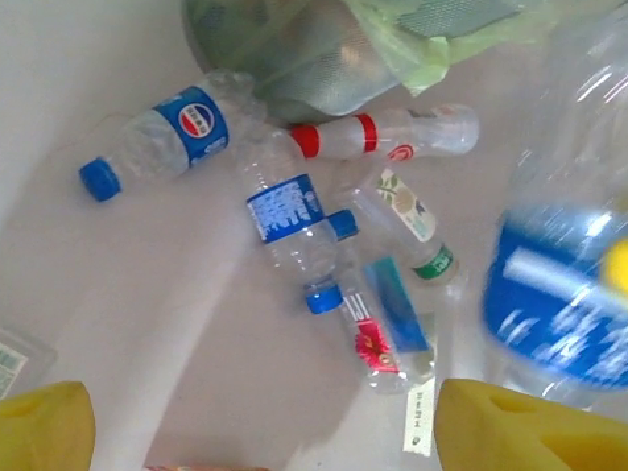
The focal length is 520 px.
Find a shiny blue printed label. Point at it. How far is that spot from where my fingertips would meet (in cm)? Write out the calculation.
Where the fingertips would meet: at (264, 407), depth ≈ 9.4 cm
Shiny blue printed label: at (191, 110), depth ≈ 39.6 cm
Forward = object depth - fingertip depth = 39.6 - 9.4 = 30.2 cm
Right of the fingertips ≈ -5.0 cm
Down from the fingertips ≈ -11.4 cm
Straight-line distance = sqrt(forward^2 + right^2 + down^2) = sqrt(30.2^2 + (-5.0)^2 + (-11.4)^2) = 32.7 cm
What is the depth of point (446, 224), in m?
0.569
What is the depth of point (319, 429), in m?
0.435
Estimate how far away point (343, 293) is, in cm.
44.6
